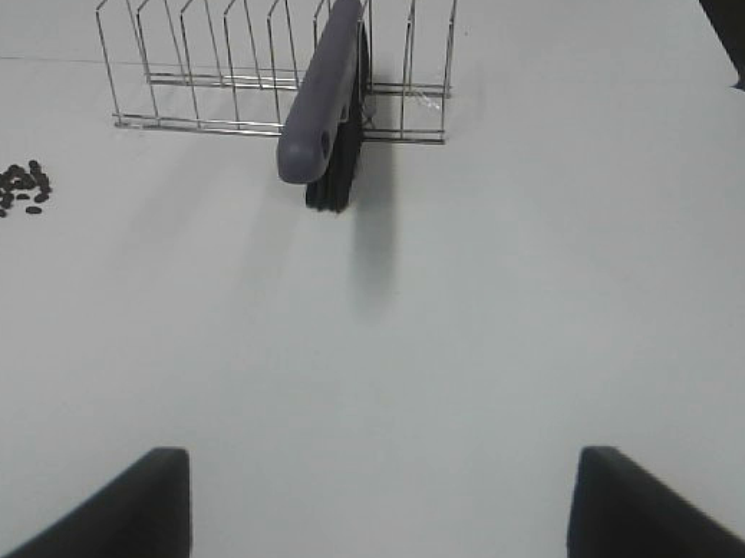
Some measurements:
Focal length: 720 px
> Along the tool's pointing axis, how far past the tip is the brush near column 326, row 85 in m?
Approx. 0.387 m
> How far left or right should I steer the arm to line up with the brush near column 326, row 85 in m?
Left by 0.027 m
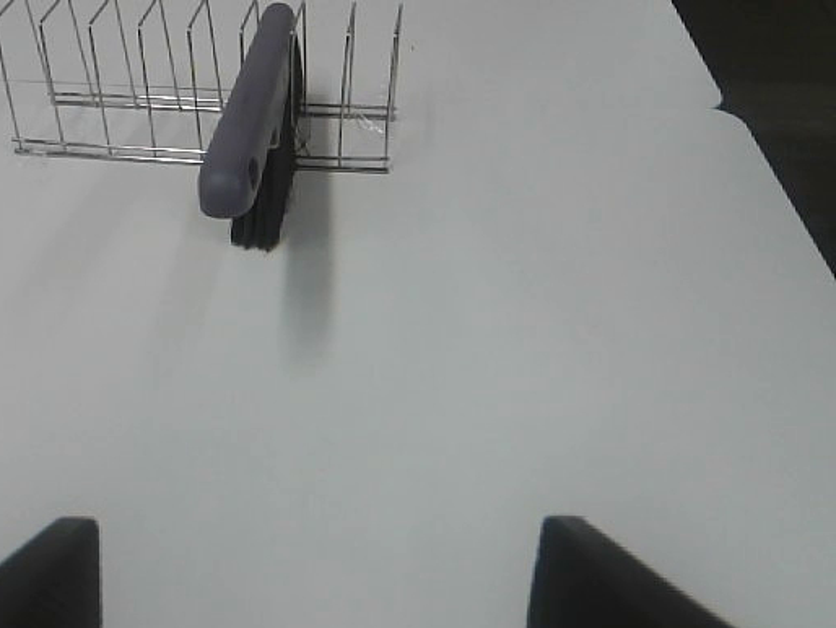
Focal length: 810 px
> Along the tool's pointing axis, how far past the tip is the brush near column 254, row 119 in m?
Approx. 0.370 m
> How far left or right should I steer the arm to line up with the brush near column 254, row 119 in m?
Left by 0.026 m
